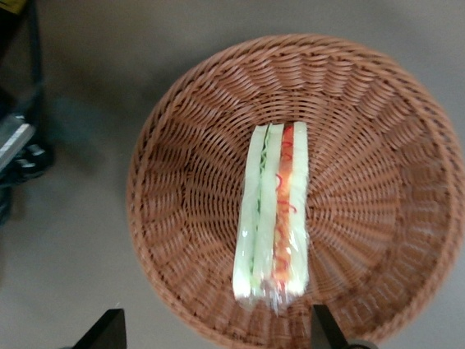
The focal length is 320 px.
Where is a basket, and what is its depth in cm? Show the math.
Location: (370, 180)
Edge pixels: (133, 241), (459, 150)
Apparent size = √((459 − 133)² + (241 − 150)²) = 338 px
True size ≈ 29.9 cm
Distance from the camera = focal length × true size ÷ apparent size = 320 × 29.9 ÷ 338 = 28.3 cm
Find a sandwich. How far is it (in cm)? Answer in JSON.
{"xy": [273, 209], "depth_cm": 24.4}
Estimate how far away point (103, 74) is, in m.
0.316
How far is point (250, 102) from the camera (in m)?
0.296
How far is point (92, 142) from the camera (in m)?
0.331
